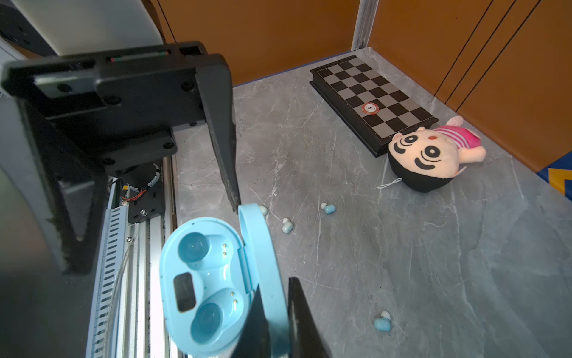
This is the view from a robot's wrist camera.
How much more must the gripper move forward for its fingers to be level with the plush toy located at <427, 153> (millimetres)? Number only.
256
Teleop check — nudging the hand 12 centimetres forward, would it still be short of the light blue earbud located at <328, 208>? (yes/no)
yes
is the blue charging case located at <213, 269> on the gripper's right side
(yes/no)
no
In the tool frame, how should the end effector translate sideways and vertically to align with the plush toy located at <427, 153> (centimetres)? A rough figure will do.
26 right and 4 down
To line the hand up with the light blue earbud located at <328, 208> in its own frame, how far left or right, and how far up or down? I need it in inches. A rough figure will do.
4 right and 6 down
